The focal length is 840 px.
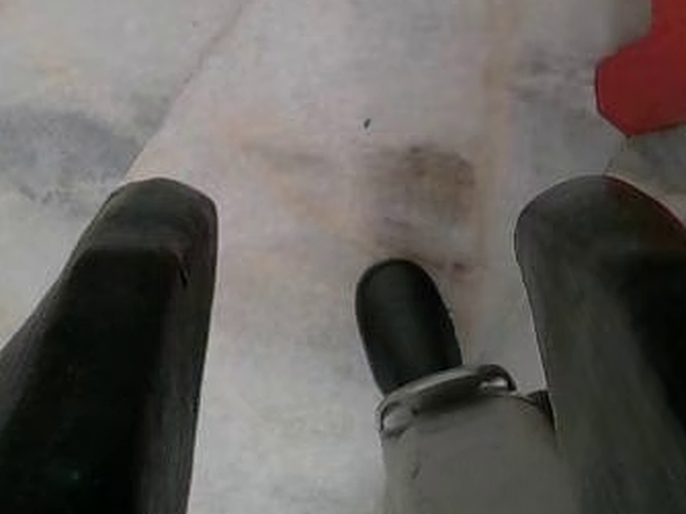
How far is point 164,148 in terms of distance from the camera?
64.4cm

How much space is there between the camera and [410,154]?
2.131ft

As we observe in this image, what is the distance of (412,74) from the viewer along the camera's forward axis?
25.24 inches

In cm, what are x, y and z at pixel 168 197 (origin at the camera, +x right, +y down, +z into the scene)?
(-1.9, -0.7, 9.2)

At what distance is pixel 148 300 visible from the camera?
0.231 ft

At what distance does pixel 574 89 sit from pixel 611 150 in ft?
0.189

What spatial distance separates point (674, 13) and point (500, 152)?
169 mm

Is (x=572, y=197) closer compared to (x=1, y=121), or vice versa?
(x=572, y=197)

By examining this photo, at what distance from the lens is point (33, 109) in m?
0.638

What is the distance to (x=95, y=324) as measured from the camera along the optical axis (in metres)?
0.067

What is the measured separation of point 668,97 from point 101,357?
56.2 centimetres

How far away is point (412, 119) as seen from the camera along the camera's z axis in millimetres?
646

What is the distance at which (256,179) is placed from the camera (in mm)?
649

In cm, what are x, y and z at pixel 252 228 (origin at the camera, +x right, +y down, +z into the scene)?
(-7.2, -2.3, 65.3)

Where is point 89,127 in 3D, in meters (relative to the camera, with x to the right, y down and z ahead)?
(-0.201, -0.102, 0.641)

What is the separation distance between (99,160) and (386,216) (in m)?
0.231

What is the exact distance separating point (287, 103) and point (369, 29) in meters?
0.087

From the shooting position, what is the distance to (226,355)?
2.177ft

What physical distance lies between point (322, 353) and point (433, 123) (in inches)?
7.91

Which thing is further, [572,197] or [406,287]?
[406,287]
